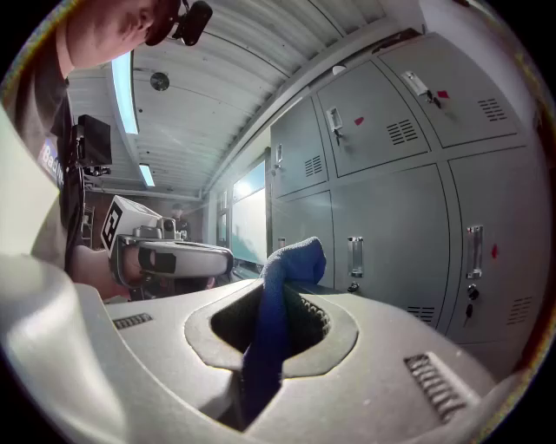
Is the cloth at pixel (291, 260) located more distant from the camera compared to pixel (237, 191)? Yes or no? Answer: No.
